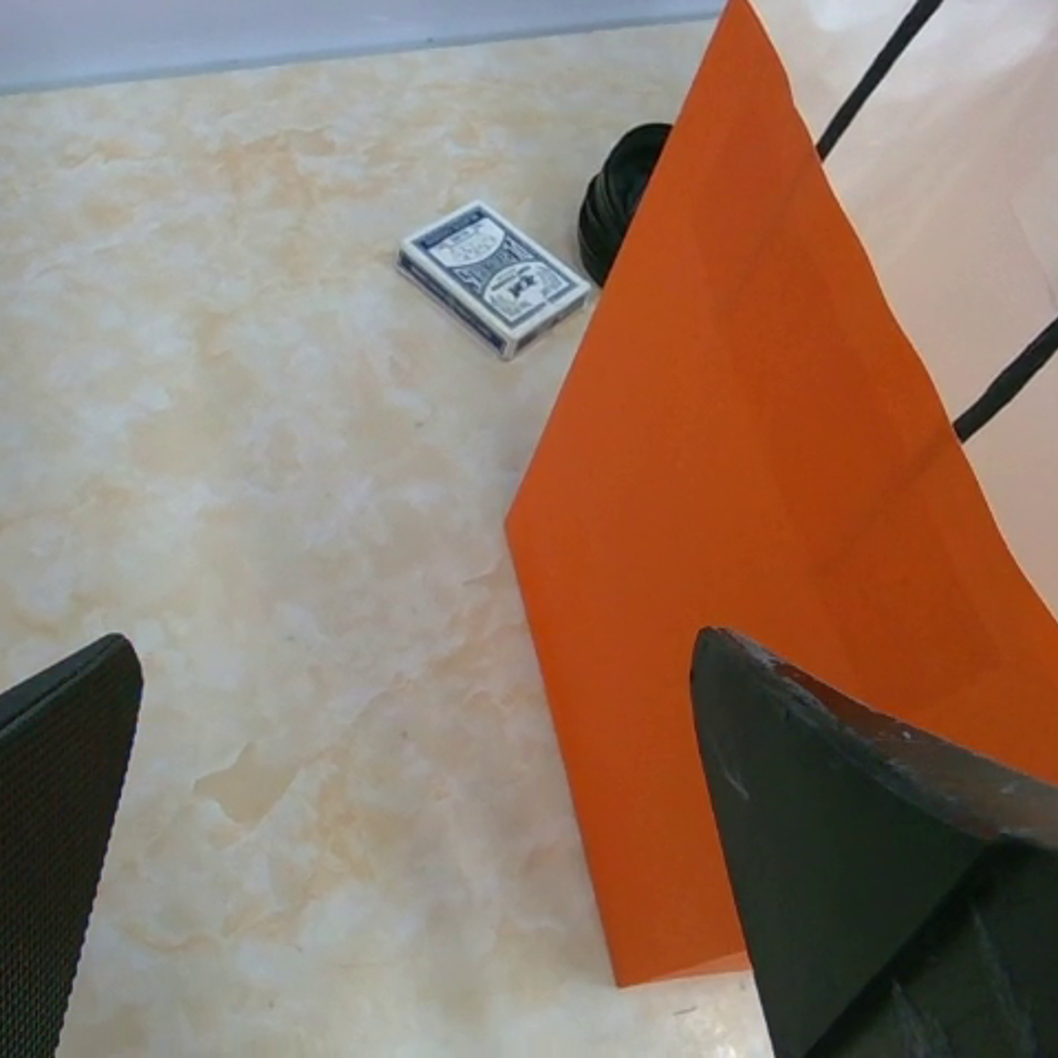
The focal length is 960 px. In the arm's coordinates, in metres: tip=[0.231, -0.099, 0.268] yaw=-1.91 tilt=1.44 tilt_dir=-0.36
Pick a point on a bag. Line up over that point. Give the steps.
Bag: at (1056, 649)
Spot straight below the gripper: (347, 937)
Offset right in the image ~ 0.102 m
Offset up in the image ~ 0.001 m
Image right, in the arm's axes = (cos(yaw), sin(yaw)) = (cos(-1.91), sin(-1.91)) = (-0.333, -0.943)
Image up, in the arm's axes = (-sin(yaw), cos(yaw)) = (0.943, -0.333)
Move = offset right * image right + offset up * image up = 0.102 * (-0.333, -0.943) + 0.001 * (0.943, -0.333) = (-0.033, -0.097) m
Goal = tip + move = (0.231, -0.099) + (-0.033, -0.097) = (0.198, -0.196) m
Length of the move = sqrt((-0.033)**2 + (-0.097)**2) = 0.102 m
Lined up before the move (within 0.02 m)? 0.102 >= 0.02, so no
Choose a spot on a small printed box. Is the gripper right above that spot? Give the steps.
Small printed box: at (472, 263)
Spot straight below the gripper: (347, 937)
Offset right in the image ~ 0.055 m
Offset up in the image ~ 0.345 m
Image right, in the arm's axes = (cos(yaw), sin(yaw)) = (cos(-1.91), sin(-1.91)) = (-0.333, -0.943)
Image up, in the arm's axes = (-sin(yaw), cos(yaw)) = (0.943, -0.333)
Move = offset right * image right + offset up * image up = 0.055 * (-0.333, -0.943) + 0.345 * (0.943, -0.333) = (0.307, -0.167) m
Goal = tip + move = (0.231, -0.099) + (0.307, -0.167) = (0.538, -0.266) m
Length of the move = sqrt(0.307**2 + (-0.167)**2) = 0.349 m
Lined up (within 0.02 m)? 0.349 >= 0.02, so no
